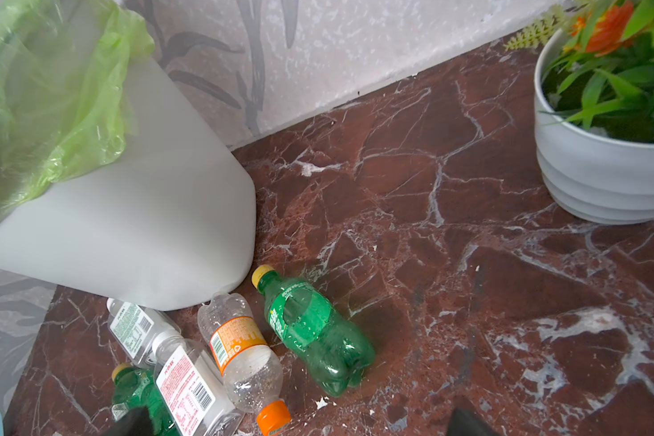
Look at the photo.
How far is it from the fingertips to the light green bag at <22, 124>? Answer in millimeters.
I estimate 225 mm.
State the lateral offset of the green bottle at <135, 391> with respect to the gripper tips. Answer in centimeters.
Close to 21.0 cm to the left.
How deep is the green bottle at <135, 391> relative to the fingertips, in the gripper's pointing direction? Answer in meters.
0.220 m from the fingertips.
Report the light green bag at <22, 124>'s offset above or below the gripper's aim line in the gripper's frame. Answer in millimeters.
It's 69 mm up.
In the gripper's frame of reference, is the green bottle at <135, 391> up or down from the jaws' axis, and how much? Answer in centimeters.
Shift 25.0 cm down.
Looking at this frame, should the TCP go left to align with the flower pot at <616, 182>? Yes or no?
no
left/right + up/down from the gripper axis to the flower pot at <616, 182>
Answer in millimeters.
Move 205 mm to the right and 38 mm up.
